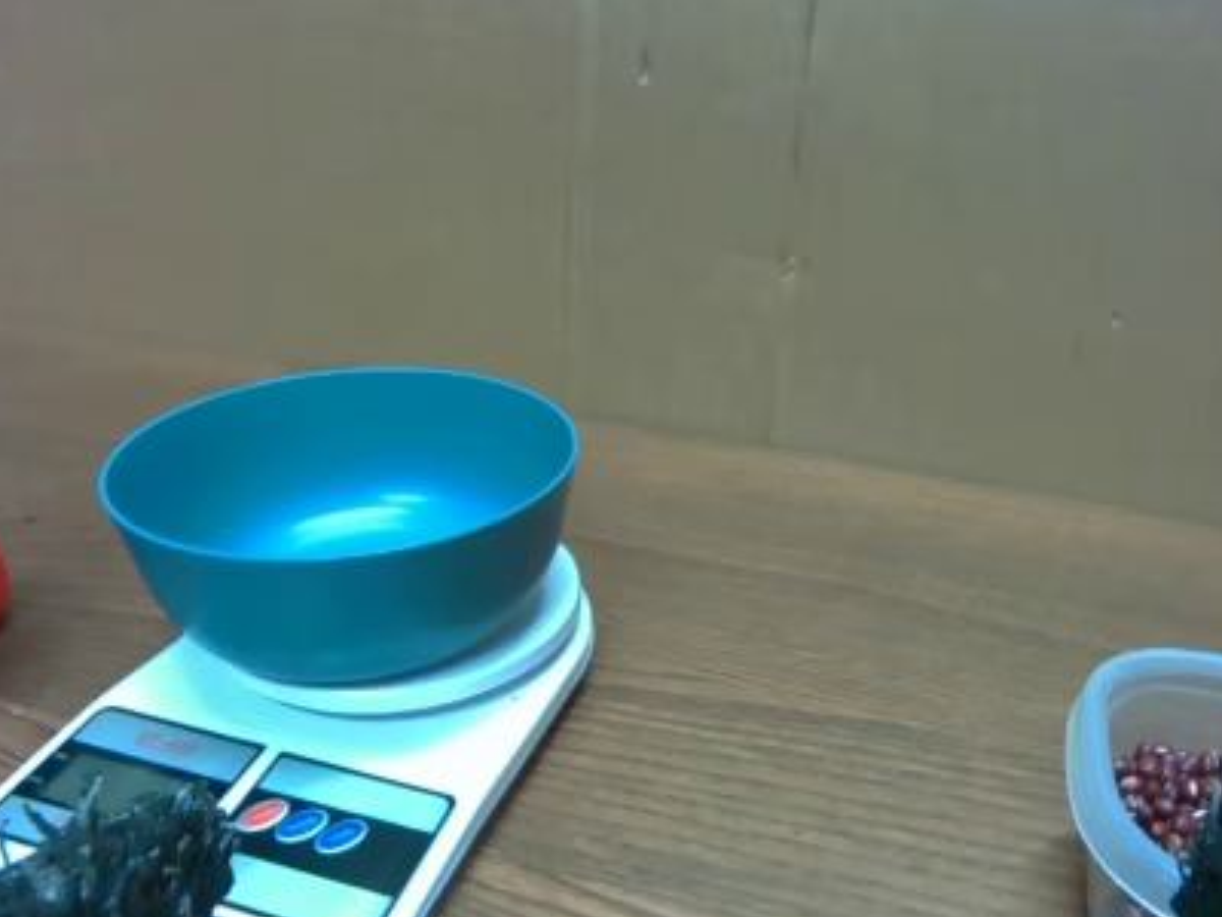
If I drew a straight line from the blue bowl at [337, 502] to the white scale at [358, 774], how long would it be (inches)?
It's about 6.0 in.
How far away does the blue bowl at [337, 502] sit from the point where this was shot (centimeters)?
Somewhere near 44.5 cm.
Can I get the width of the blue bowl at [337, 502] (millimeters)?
Somewhere near 138 mm.
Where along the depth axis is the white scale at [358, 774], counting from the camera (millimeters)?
Depth: 330 mm.
